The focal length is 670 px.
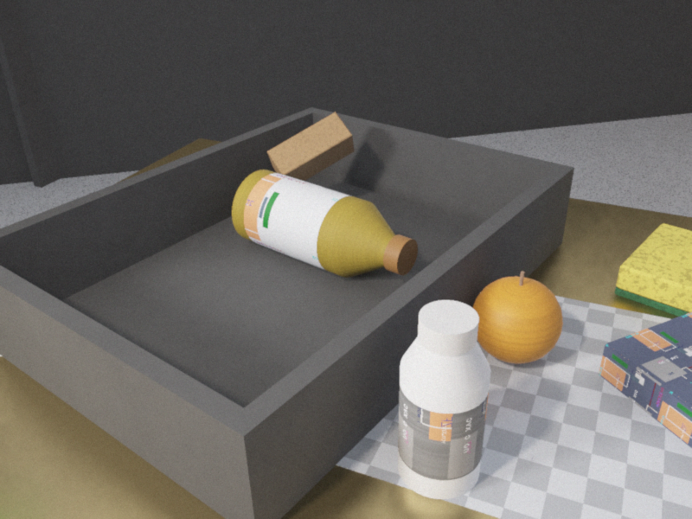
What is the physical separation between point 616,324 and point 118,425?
36.1 centimetres

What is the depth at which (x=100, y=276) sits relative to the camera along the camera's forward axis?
0.573m

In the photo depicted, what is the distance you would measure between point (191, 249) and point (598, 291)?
356mm

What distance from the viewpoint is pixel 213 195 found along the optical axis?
25.56 inches

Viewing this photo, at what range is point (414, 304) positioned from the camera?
0.416 m

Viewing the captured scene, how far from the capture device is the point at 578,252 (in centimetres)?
60.8

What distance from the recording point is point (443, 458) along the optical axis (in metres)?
0.357

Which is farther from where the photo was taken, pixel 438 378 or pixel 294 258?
pixel 294 258

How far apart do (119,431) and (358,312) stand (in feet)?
0.651

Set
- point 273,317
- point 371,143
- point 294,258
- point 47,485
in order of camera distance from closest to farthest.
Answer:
1. point 47,485
2. point 273,317
3. point 294,258
4. point 371,143

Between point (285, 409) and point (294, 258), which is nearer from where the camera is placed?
point (285, 409)

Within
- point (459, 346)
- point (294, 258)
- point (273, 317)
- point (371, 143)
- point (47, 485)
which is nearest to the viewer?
point (459, 346)

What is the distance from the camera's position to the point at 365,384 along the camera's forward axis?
39.6cm

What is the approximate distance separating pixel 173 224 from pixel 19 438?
25.1cm

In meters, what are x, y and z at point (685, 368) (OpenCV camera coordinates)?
(0.214, 0.069, 0.425)

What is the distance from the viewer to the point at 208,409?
33.0 cm

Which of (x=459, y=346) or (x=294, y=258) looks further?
(x=294, y=258)

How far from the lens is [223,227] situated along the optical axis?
2.156 feet

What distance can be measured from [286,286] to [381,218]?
0.319ft

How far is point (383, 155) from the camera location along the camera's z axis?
2.274 ft

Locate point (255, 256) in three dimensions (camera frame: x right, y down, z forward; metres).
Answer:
(-0.081, -0.003, 0.606)

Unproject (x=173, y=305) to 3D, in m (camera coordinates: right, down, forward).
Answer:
(-0.138, 0.037, 0.539)

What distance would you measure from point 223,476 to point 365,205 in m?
0.266
